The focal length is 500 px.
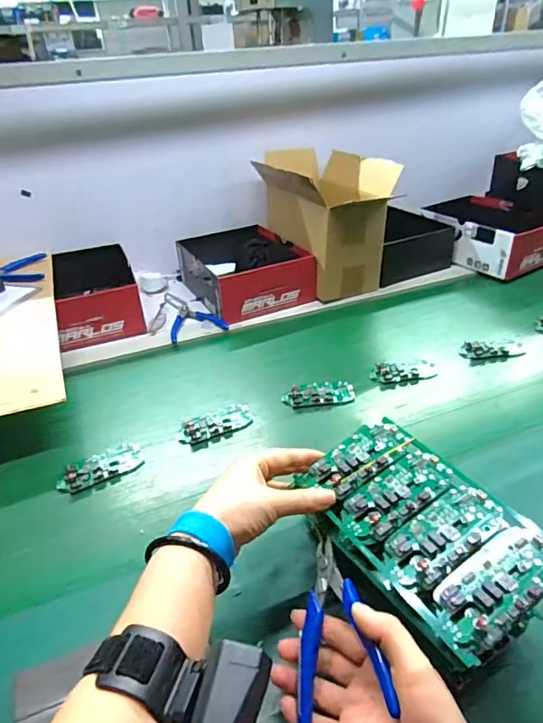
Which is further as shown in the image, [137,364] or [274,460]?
[137,364]

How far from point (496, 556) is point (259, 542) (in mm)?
216

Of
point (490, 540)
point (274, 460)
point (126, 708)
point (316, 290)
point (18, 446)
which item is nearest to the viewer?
point (126, 708)

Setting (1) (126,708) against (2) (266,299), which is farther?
(2) (266,299)

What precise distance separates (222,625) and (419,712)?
0.19m

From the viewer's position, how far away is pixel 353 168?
932 mm

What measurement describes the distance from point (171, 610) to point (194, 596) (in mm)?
17

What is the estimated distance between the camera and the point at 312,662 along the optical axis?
36.0cm

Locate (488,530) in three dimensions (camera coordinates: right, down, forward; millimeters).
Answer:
(159, 124, 368)

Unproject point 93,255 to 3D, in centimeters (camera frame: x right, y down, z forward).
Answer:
(-36.3, -21.6, 102.4)

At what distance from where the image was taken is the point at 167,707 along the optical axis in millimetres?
269

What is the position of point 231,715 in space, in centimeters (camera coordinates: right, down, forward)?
(-2.1, 18.4, 26.2)

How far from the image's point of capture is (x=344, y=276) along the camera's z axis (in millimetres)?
887

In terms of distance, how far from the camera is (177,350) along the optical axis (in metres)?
0.83

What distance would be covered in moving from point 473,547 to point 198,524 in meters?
0.20

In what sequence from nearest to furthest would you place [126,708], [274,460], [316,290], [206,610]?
[126,708] → [206,610] → [274,460] → [316,290]

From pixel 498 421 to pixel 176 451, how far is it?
0.41 meters

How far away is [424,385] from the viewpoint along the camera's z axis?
710mm

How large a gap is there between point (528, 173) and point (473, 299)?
0.29 m

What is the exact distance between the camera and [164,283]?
1.02 m

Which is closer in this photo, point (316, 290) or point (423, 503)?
point (423, 503)

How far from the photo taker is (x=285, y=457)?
0.43m

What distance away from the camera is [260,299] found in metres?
0.87
